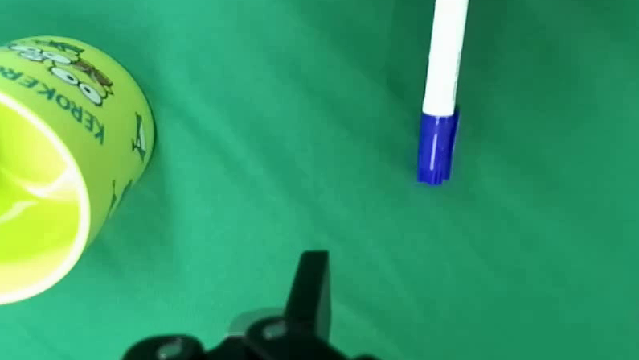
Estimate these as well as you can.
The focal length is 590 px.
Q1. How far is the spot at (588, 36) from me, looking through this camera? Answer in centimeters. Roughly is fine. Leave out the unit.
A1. 29

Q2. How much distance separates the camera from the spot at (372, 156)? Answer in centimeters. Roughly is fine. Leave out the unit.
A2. 31

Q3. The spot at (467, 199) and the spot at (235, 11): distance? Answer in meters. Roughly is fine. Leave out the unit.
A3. 0.15

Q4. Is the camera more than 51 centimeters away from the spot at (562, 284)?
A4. no

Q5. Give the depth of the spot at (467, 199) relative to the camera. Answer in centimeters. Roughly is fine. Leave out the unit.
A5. 32

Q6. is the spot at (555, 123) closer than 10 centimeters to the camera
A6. no

